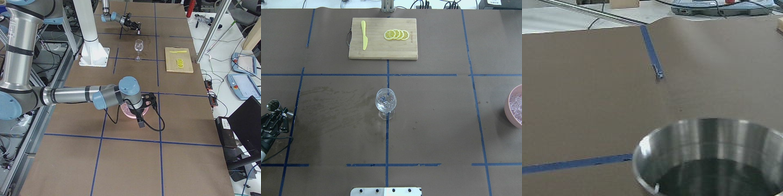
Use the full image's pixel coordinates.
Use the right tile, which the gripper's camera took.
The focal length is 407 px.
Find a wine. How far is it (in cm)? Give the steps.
Location: (717, 183)
Edges: (657, 182), (770, 182)
Size in pixels = 770 - 657 = 113 px
Physical size ≈ 5.4 cm
Depth = focal length · physical size / size in pixels = 407 · 5.4 / 113 = 19.4 cm
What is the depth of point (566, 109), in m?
0.422
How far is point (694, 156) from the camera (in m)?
0.207
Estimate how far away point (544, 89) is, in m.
0.471
